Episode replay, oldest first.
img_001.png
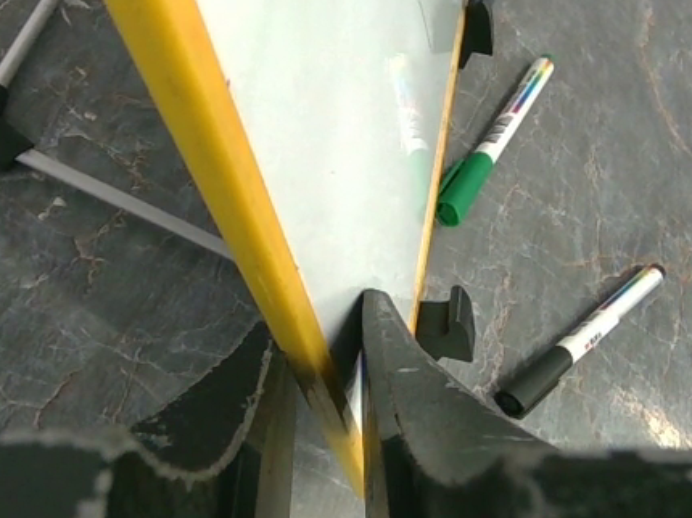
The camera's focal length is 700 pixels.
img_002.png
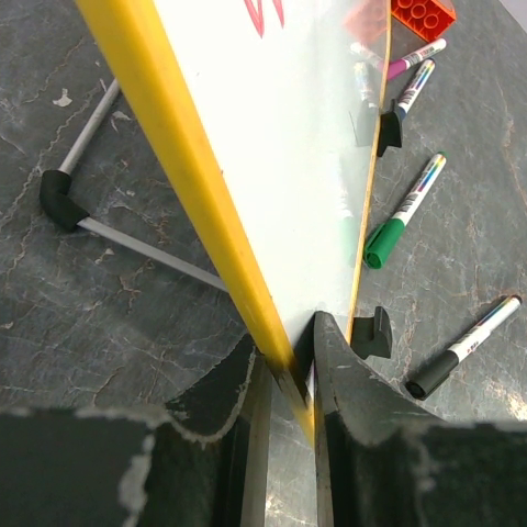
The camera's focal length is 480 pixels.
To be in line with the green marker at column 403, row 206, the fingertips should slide 3 in right.
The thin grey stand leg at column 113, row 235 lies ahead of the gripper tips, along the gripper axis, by 2 in.
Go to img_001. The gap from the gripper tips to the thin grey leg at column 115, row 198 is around 3 in.
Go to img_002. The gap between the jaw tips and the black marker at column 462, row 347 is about 7 in.
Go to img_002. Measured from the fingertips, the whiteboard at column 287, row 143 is 3 in away.
